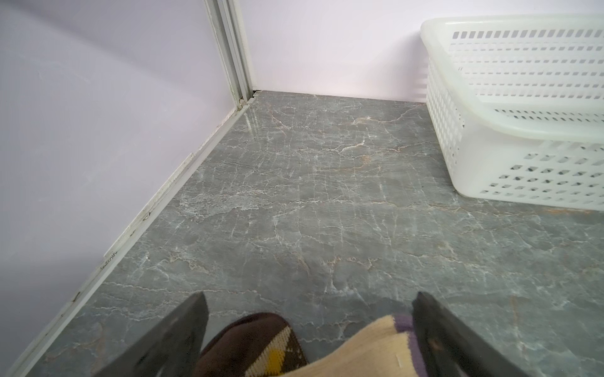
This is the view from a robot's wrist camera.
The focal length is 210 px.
The point at 150,84 is at a depth of 11 inches.
The point at 112,165 is at a depth of 10 inches.
The point at 510,67 is at a depth of 13 inches.
The point at 242,203 is at a depth of 10 inches.
The point at 254,39 is at a depth of 16 inches.
The point at 224,196 is at a depth of 10 inches.
From the viewpoint of this photo, the point at 98,104 is 9 inches away.
